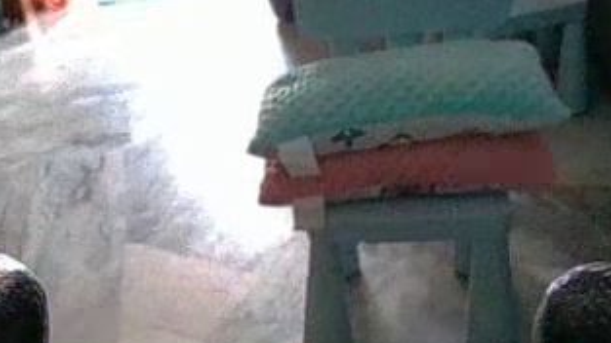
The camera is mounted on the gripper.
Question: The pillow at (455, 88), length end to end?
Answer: Around 41 centimeters

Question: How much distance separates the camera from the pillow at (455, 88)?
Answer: Around 111 centimeters

